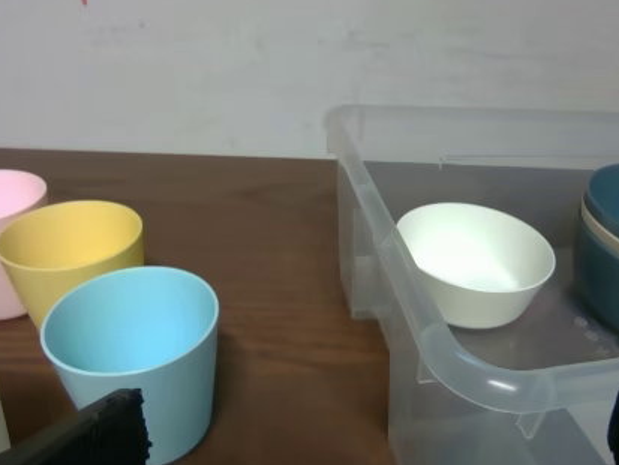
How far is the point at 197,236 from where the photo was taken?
0.46m

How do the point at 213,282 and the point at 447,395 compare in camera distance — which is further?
the point at 213,282

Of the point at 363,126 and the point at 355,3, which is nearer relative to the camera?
the point at 363,126

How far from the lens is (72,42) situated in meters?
0.55

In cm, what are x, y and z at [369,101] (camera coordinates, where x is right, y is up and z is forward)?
(7.2, 15.5, 57.3)

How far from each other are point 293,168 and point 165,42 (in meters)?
0.19

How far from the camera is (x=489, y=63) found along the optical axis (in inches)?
21.54

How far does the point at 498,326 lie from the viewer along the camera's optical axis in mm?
339

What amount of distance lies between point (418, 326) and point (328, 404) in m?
0.15

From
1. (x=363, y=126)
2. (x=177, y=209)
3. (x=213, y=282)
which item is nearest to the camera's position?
(x=363, y=126)

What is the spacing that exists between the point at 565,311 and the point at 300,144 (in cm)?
36.1

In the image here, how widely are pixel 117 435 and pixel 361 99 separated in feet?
1.75

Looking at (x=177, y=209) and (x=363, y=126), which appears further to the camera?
(x=177, y=209)

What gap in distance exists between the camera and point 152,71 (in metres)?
0.56

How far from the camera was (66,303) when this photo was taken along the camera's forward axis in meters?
0.25

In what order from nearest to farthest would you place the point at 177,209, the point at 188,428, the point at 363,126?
1. the point at 188,428
2. the point at 363,126
3. the point at 177,209

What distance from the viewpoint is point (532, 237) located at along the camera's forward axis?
0.36 m

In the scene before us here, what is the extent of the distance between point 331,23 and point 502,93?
0.22 m

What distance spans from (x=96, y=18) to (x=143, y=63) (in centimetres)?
5.9

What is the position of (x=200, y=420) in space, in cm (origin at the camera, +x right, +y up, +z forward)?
(-5.8, -10.1, 26.6)

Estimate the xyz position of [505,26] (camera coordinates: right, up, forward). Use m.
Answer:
(0.221, 0.232, 0.526)

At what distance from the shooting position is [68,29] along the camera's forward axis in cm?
54.4

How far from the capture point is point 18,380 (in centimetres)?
32.0
